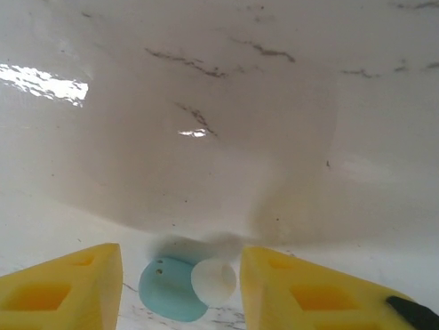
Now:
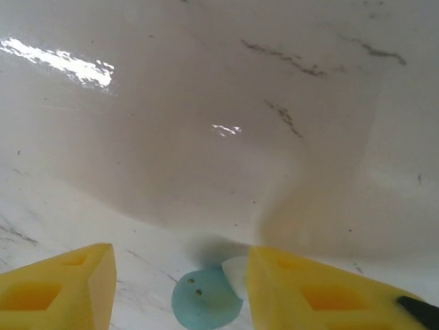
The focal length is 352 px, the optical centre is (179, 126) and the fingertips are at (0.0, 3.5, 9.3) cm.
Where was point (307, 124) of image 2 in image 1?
[219, 123]
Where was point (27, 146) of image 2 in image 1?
out of view
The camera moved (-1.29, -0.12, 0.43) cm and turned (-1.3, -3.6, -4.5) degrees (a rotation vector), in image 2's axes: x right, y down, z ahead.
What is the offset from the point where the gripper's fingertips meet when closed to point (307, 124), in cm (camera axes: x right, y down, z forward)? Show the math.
Match in image 1: (219, 123)
Lens distortion: small
Corrected for the turn = (219, 123) rotated by (1.3, 3.6, 4.5) degrees = (242, 119)
Shift in x = 242 - 307 = -65 px
Pixels from centre = 242 - 179 = 63 px
Depth = (focal length · move right - pixels from centre · move ahead) / shift = (352 · (-1.29) - 63 · 0.43) / (-65) = (-454.08 - 27.09) / (-65) = -481.17 / (-65) = 7.4 cm
Right of the camera = (x - centre x) · depth / focal length = (307 - 179) · 7.4 / 352 = 2.7 cm
Down from the camera = (y - centre y) · depth / focal length = (124 - 126) · 7.4 / 352 = 0.0 cm
From the fingertips = (right, down, depth) - fingertips = (2.7, 0.0, 7.4) - (0.0, 3.5, 9.3) = (2.7, -3.5, -1.9) cm
Between the fingers? no
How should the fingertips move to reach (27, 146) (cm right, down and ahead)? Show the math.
Match in image 1: out of view, so can't triangulate
Depth ≈ 9.4 cm
Right of the camera = (x - centre x) · depth / focal length = (27 - 179) · 9.4 / 352 = -4.1 cm
Down from the camera = (y - centre y) · depth / focal length = (146 - 126) · 9.4 / 352 = 0.5 cm
From the fingertips = (right, down, depth) - fingertips = (-4.1, 0.5, 9.4) - (0.0, 3.5, 9.3) = (-4.1, -3.0, 0.1) cm
Between the fingers? no
